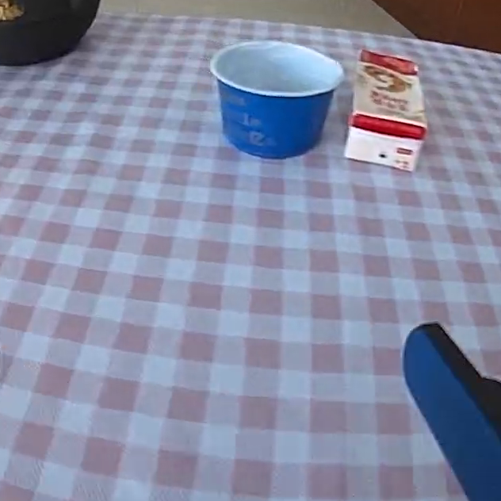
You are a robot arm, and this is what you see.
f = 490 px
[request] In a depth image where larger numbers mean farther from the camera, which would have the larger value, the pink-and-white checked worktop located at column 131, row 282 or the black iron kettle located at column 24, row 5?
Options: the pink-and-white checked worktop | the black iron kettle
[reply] the black iron kettle
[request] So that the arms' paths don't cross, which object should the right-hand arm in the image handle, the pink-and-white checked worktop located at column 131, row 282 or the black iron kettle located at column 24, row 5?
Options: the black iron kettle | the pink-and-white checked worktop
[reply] the pink-and-white checked worktop
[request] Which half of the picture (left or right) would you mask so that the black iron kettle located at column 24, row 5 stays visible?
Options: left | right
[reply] right
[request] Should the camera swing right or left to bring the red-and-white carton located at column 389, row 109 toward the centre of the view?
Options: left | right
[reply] right
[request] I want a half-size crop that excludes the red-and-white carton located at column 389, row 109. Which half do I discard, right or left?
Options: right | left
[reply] right
